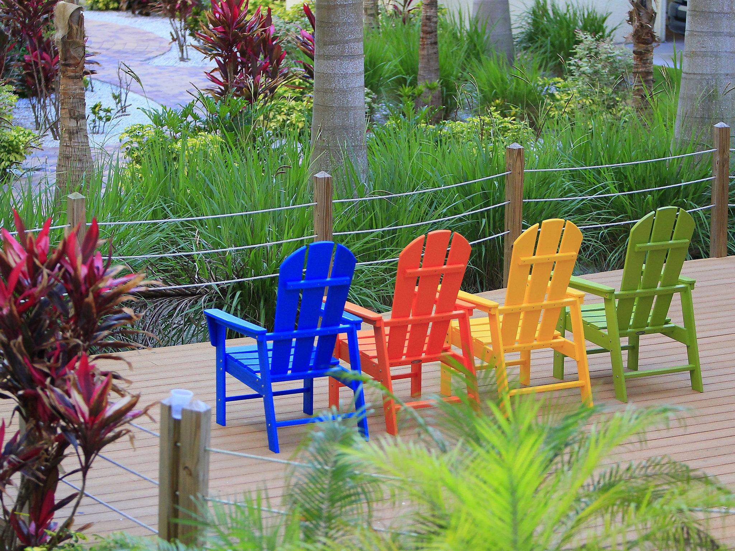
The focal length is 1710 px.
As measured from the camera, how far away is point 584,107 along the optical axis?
21.0m

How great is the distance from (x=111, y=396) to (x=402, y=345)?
5.86 ft

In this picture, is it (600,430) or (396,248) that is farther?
(396,248)

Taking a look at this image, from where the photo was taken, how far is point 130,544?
15.5 ft

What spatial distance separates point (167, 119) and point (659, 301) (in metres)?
8.55

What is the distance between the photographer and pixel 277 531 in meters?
4.07

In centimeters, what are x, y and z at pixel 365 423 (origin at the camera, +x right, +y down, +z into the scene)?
(-1, 69, 792)

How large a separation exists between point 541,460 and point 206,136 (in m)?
11.6

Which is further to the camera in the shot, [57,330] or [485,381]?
[57,330]

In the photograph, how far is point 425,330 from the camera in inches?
327

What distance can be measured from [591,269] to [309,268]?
24.2 ft

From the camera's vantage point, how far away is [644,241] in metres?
8.70

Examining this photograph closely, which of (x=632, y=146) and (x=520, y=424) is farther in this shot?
(x=632, y=146)

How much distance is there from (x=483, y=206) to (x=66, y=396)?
8.62 m

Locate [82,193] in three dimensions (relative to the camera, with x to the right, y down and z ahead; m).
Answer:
(-2.09, -0.60, 12.47)

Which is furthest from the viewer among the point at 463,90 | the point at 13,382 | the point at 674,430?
the point at 463,90

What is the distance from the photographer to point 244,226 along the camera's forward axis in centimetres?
1175

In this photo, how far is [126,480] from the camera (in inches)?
293

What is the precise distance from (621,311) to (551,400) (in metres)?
0.97

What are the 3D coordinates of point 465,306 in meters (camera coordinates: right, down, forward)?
(0.49, 0.15, 8.55)

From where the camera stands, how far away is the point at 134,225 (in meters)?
11.7

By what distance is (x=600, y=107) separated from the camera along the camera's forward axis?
1816cm

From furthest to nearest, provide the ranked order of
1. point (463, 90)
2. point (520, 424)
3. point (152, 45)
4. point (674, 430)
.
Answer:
point (152, 45), point (463, 90), point (674, 430), point (520, 424)
